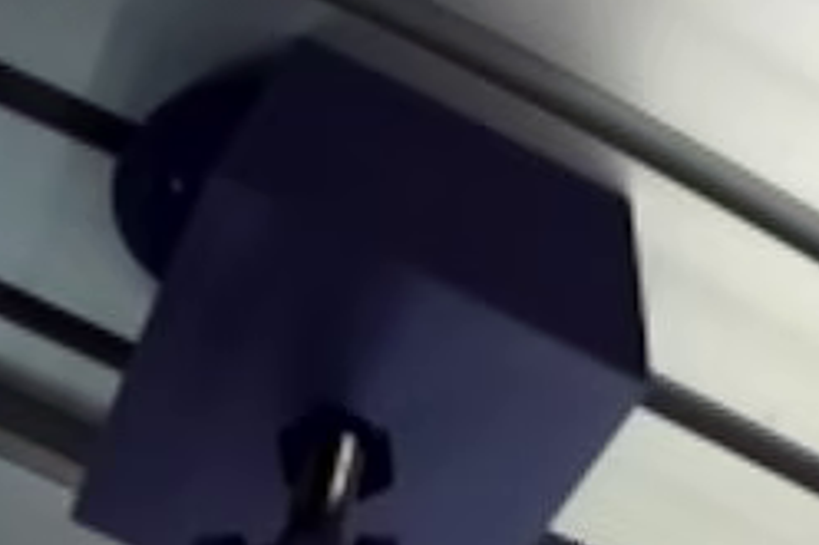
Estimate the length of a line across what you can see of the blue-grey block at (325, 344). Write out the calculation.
Physical span ~ 7.4 cm
Edges: (165, 266), (583, 471)
Apparent span = sqrt((583 - 165)**2 + (471 - 266)**2) = 466 px
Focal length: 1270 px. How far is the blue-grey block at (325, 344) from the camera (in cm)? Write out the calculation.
Distance = focal length * physical span / apparent span = 1270 * 7.4 / 466 = 20.2 cm
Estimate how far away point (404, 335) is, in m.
0.19
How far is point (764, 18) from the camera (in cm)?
22.8
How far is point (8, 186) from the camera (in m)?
0.25
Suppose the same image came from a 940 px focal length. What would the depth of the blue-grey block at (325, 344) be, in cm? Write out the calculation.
Distance = focal length * physical span / apparent span = 940 * 7.4 / 466 = 14.9 cm
